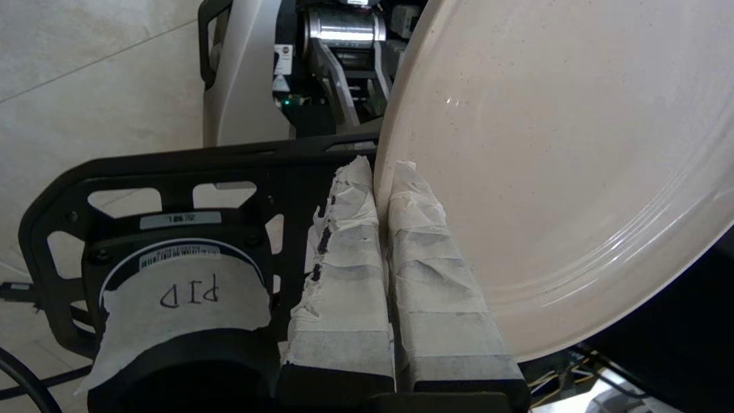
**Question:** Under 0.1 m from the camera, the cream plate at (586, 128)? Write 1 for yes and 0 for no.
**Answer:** 0

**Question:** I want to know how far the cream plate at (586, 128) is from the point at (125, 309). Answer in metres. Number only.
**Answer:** 0.218

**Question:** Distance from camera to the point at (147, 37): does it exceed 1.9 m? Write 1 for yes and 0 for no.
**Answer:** 0

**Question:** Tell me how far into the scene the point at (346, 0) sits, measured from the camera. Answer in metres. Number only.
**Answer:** 0.834

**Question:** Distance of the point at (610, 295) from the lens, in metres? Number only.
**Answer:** 0.215

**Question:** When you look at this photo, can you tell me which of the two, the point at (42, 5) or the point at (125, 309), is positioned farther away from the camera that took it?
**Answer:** point at (42, 5)

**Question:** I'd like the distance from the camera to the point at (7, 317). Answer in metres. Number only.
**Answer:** 1.277

